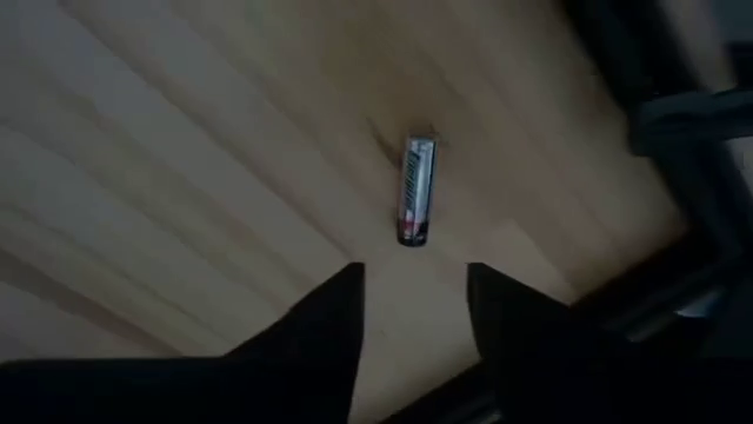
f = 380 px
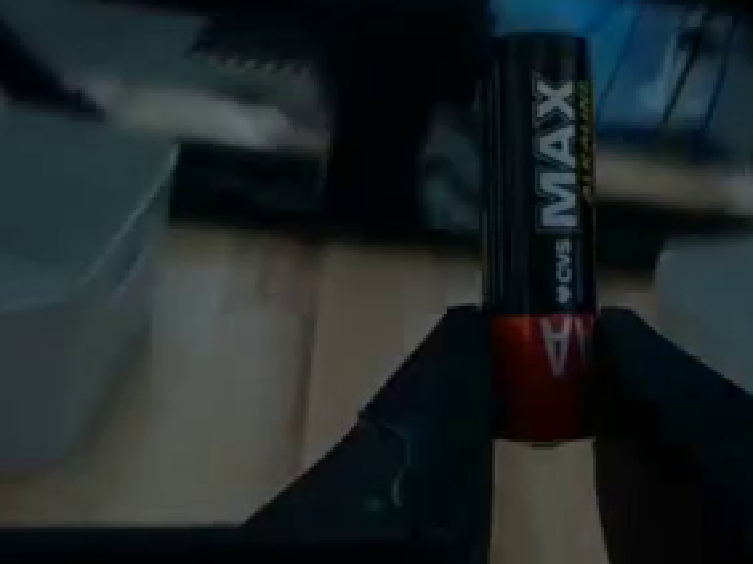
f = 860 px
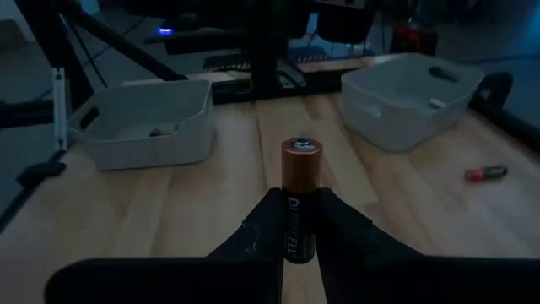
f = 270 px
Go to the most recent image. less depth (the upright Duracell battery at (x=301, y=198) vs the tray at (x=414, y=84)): the upright Duracell battery
